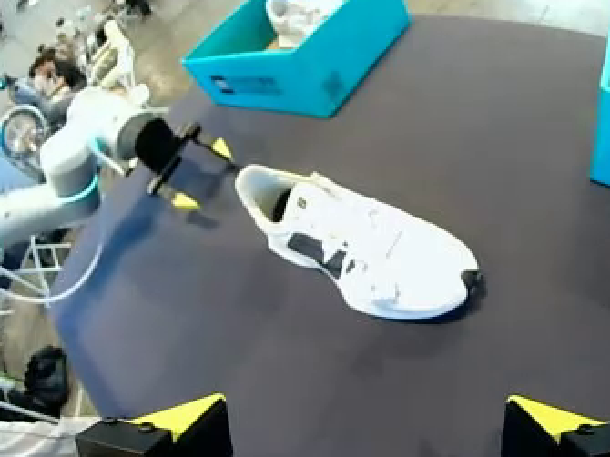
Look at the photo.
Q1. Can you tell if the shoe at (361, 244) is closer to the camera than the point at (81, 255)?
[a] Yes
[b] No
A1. a

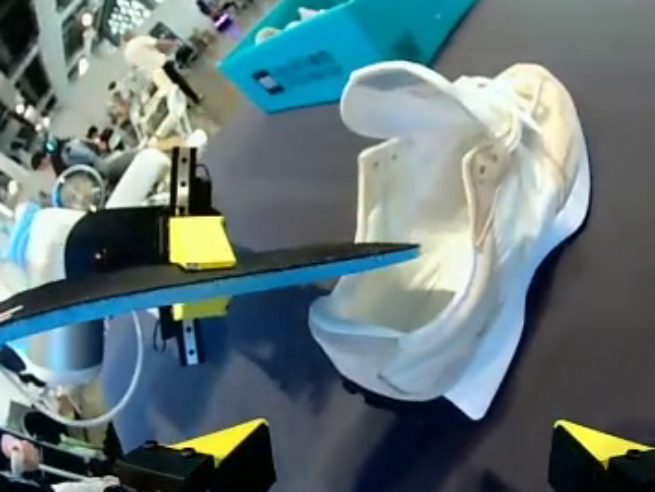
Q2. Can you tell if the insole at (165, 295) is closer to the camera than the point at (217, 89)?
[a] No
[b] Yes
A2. b

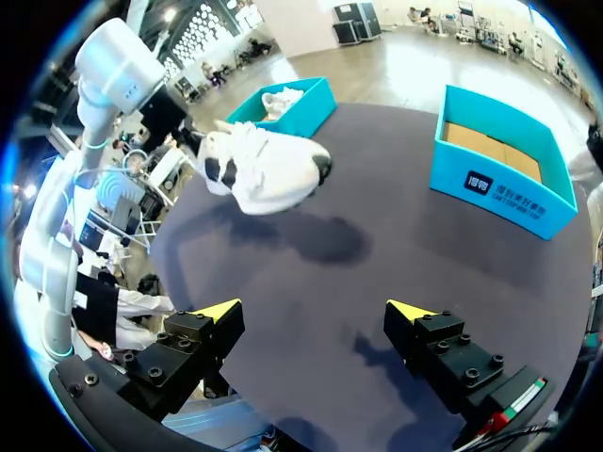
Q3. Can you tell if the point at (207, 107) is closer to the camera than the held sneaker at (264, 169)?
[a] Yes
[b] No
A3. b

